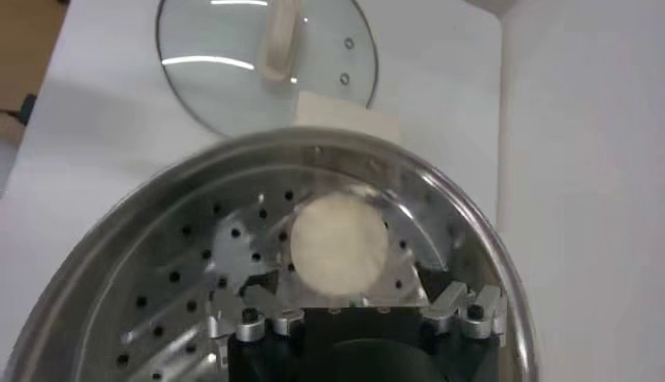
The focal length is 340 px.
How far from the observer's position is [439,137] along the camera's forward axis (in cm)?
50.6

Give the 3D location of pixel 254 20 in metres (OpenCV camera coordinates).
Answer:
(-0.107, -0.234, 0.450)

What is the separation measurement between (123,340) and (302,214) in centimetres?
14.3

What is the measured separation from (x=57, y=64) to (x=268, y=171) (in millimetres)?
303

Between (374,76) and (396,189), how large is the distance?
28.1 cm

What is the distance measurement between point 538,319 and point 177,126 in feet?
1.651

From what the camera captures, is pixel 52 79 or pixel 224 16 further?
pixel 224 16

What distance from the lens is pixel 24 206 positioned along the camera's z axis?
0.341m

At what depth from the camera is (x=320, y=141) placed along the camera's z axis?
212 millimetres

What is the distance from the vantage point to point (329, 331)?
148mm

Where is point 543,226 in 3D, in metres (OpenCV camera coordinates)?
(0.274, 0.038, 0.446)

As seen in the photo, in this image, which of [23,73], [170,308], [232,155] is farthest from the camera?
[23,73]

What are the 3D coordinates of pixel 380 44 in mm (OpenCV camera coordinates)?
(68, -228, 506)

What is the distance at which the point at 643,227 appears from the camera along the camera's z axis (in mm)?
344

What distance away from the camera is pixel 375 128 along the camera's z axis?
243 mm

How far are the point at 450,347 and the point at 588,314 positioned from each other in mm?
338

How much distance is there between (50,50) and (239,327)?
135.8 cm

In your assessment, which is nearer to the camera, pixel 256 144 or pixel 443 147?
pixel 256 144

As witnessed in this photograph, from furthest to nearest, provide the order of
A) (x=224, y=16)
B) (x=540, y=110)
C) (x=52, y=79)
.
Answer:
1. (x=540, y=110)
2. (x=224, y=16)
3. (x=52, y=79)

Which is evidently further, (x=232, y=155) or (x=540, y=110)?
(x=540, y=110)

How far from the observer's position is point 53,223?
1.133 feet

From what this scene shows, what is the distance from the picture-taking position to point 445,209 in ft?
0.809

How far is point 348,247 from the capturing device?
247mm
